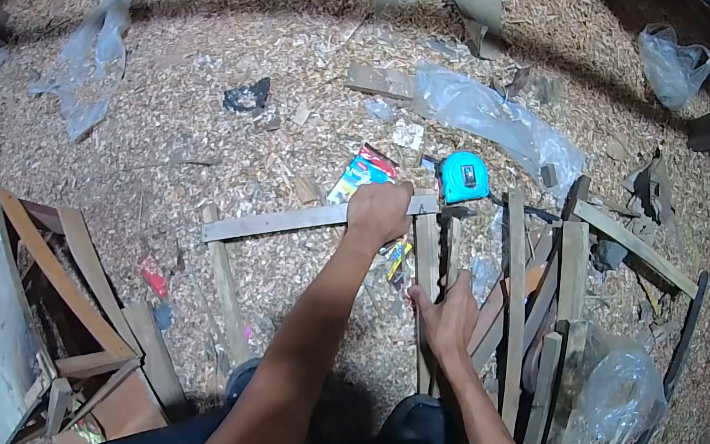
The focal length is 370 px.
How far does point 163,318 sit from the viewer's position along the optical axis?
1.782ft

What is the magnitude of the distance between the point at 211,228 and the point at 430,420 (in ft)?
1.407

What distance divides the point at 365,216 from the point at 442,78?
0.291m

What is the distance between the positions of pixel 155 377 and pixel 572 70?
0.920 metres

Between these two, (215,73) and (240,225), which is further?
(215,73)

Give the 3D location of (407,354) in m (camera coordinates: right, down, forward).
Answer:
(0.084, 0.209, 0.546)

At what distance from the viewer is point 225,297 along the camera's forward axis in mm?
514

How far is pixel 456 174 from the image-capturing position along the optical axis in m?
0.541

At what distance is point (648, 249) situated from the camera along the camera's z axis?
19.49 inches

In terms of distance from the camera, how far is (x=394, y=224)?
49.3 centimetres

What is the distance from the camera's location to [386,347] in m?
0.542

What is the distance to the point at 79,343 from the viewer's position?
0.508m

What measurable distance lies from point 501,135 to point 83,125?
0.759 metres

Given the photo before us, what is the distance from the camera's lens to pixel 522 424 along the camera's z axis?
0.492 m

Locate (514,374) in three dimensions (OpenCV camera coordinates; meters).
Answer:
(0.247, 0.227, 0.484)

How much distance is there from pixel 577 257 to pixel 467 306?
0.200 m

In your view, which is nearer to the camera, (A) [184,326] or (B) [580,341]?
(B) [580,341]

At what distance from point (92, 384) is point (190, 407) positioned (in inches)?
7.46

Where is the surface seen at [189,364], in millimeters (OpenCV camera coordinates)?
(-279, 232, 530)

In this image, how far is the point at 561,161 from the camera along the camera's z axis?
0.579m

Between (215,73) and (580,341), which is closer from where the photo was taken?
(580,341)
